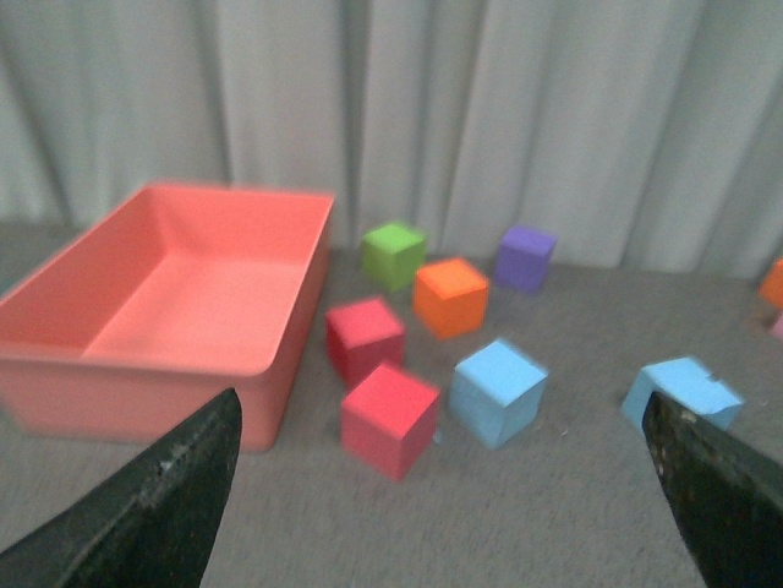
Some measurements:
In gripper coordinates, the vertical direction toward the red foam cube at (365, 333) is down.
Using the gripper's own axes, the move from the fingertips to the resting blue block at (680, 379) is 0.251 m right, 0.212 m down and 0.263 m forward.
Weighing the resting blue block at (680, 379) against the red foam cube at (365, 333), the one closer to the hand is the red foam cube.
